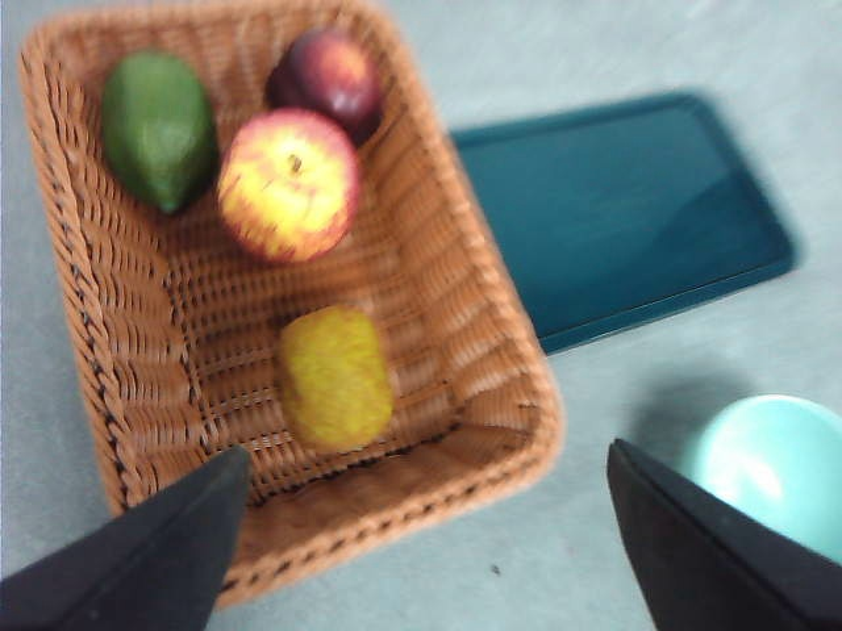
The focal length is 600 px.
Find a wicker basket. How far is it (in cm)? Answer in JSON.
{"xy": [507, 342], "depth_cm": 29.9}
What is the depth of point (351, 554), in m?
0.243
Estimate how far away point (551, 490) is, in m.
0.337
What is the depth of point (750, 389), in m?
0.389
